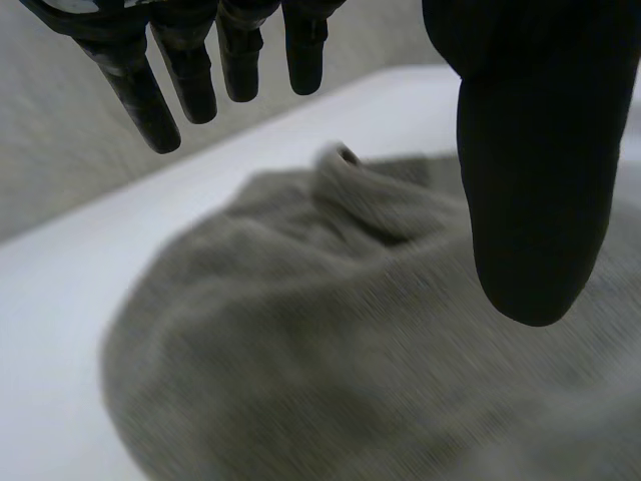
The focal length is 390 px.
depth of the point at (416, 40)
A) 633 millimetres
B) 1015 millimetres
B

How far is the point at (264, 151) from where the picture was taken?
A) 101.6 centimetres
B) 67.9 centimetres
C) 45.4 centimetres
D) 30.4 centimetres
B

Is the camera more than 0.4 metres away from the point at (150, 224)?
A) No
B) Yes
B

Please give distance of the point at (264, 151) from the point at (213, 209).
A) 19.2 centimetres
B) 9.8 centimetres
A

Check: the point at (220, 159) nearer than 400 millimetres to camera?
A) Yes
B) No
B

